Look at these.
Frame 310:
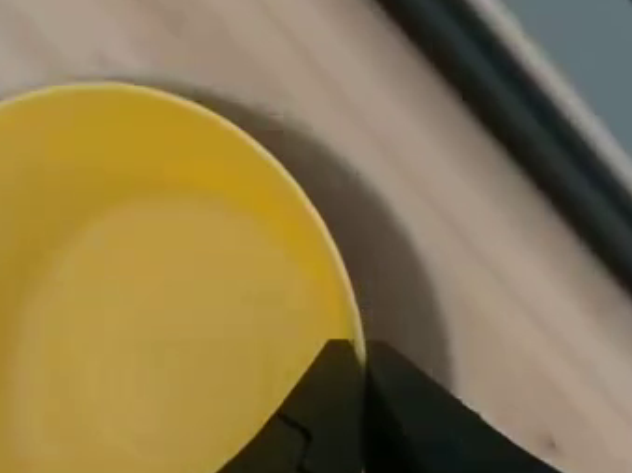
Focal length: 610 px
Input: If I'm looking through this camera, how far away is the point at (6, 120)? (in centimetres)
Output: ~12.5 centimeters
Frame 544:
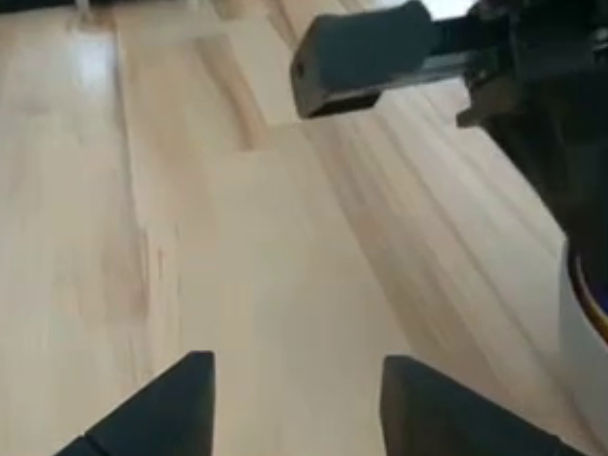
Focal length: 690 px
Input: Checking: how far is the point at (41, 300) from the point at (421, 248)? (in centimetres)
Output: ~19.1 centimeters
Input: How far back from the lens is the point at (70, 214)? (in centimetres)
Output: ~38.2 centimeters
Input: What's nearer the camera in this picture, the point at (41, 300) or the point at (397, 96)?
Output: the point at (41, 300)
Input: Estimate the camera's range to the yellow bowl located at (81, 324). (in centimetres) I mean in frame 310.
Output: ~14.7 centimeters
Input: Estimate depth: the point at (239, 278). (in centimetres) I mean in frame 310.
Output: ~14.5 centimeters
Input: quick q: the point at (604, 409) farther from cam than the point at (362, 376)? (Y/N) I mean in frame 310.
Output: Y
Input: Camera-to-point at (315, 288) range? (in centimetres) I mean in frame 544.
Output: ~32.9 centimeters
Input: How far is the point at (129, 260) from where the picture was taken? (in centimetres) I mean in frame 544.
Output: ~34.7 centimeters
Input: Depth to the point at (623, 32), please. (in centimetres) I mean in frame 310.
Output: ~118.1 centimeters
